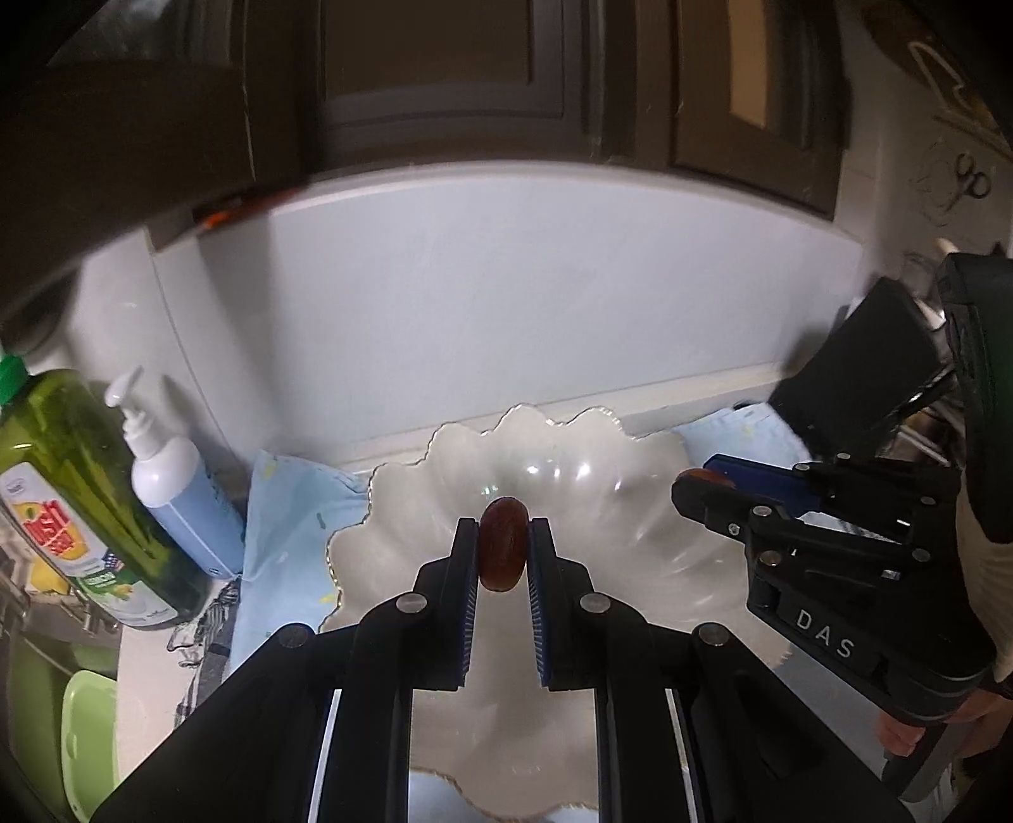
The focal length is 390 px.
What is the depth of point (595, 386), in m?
0.337
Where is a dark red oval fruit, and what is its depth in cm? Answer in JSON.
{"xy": [504, 518], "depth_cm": 12.3}
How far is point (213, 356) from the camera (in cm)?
21.1
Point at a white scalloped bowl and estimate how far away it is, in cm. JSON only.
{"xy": [515, 747], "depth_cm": 16.4}
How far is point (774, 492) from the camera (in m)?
0.131
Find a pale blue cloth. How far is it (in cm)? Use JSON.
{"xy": [301, 501], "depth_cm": 27.6}
